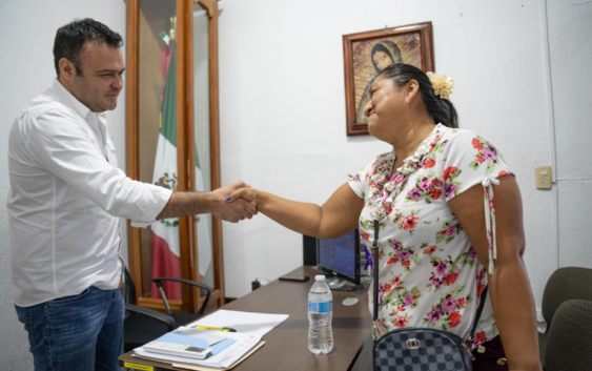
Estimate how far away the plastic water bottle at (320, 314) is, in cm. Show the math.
Opposite edges: (319, 274), (320, 354)
Actual span ≈ 26.7 cm
Apparent span = sqrt((320 - 319)^2 + (354 - 274)^2) = 80 px
Focal length ≈ 380 px
Distance = focal length * actual span / apparent span = 380 * 26.7 / 80 = 126.8 cm
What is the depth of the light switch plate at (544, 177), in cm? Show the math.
Opposite edges: (543, 166), (543, 189)
Actual span ≈ 15.5 cm
Apparent span = 189 - 166 = 23 px
Distance = focal length * actual span / apparent span = 380 * 15.5 / 23 = 256.1 cm
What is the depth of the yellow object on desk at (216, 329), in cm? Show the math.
Opposite edges: (191, 327), (235, 330)
Actual span ≈ 16.1 cm
Apparent span = sqrt((235 - 191)^2 + (330 - 327)^2) = 44 px
Distance = focal length * actual span / apparent span = 380 * 16.1 / 44 = 139.0 cm
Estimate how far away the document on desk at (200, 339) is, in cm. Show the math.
Opposite edges: (134, 353), (260, 337)
Actual span ≈ 39.1 cm
Apparent span = sqrt((260 - 134)^2 + (353 - 337)^2) = 127 px
Distance = focal length * actual span / apparent span = 380 * 39.1 / 127 = 117.0 cm
